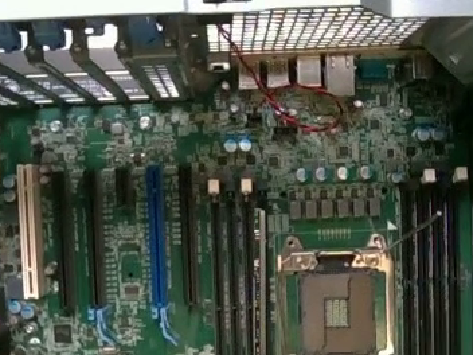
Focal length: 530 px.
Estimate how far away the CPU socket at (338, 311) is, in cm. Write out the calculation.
Physical span ≈ 7.6 cm
Opposite edges: (279, 313), (393, 310)
Span in the image = √((393 − 279)² + (313 − 310)²) = 114 px
Distance from the camera = focal length × physical span / span in the image = 530 × 7.6 / 114 = 35.3 cm
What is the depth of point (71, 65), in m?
0.257
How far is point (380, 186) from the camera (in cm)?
34.8
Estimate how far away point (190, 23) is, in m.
0.251
